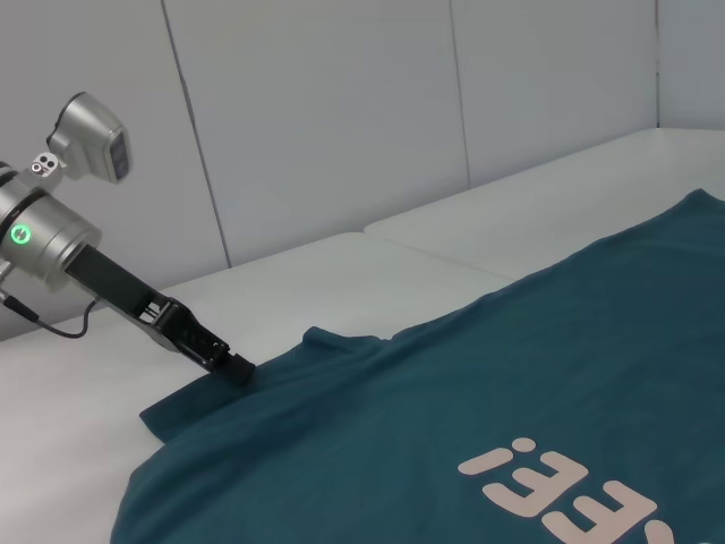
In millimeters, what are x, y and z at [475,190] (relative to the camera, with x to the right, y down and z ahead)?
(159, -125, 1032)

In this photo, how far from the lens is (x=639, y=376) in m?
0.465

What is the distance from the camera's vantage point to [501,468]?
399 millimetres

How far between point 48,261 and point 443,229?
1.694ft

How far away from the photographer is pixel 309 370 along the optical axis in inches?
21.95

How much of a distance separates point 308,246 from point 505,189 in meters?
0.306

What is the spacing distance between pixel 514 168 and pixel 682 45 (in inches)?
13.25

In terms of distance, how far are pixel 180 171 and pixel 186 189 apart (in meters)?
0.023

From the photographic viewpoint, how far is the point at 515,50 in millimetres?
1034

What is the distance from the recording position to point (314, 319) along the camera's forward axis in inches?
26.57

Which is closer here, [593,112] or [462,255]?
[462,255]

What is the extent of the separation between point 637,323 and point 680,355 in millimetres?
58

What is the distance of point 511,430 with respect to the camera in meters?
0.432

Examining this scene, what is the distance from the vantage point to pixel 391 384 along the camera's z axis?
19.98 inches

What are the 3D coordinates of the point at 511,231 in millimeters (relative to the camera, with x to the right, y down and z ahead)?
(170, -51, 821)

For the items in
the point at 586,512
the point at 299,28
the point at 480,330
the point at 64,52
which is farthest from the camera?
the point at 299,28

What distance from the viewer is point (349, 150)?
0.945 meters

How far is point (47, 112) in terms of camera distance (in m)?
0.759

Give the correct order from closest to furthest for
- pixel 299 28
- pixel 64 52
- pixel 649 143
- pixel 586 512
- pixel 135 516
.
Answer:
pixel 586 512 → pixel 135 516 → pixel 64 52 → pixel 299 28 → pixel 649 143

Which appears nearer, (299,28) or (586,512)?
(586,512)

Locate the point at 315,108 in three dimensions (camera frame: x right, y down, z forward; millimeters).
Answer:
(-71, -219, 905)

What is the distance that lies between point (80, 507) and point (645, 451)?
1.148ft

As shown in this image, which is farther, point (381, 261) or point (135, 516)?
point (381, 261)
